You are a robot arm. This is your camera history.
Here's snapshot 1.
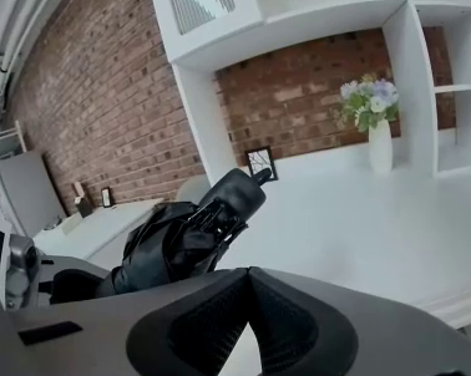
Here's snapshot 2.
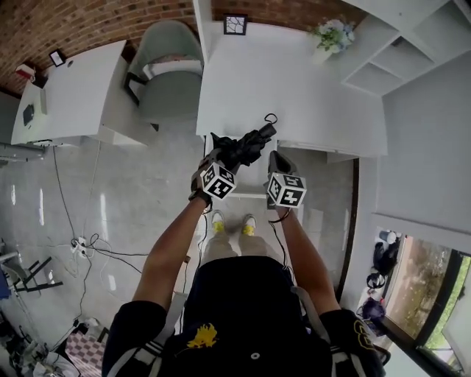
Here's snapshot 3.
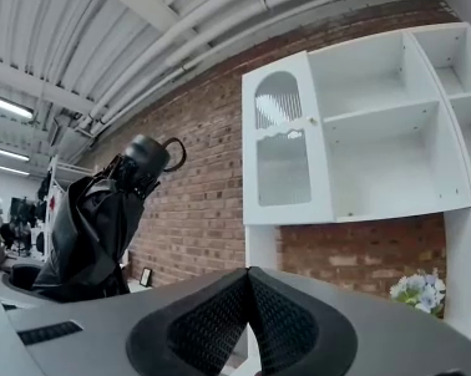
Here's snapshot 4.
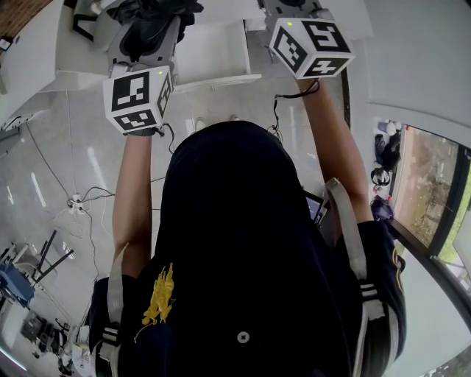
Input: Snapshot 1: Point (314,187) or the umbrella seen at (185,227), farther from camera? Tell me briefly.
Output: Probably point (314,187).
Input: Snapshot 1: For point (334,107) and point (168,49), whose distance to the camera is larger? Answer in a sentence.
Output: It's point (334,107).
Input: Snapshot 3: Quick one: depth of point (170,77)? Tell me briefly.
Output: 148.4 cm from the camera.
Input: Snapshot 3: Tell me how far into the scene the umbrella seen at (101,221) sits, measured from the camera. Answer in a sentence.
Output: It's 13.1 cm away.
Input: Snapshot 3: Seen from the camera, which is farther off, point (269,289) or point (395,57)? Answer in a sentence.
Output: That would be point (395,57).
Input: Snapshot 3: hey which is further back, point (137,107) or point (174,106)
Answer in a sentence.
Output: Point (137,107) is more distant.
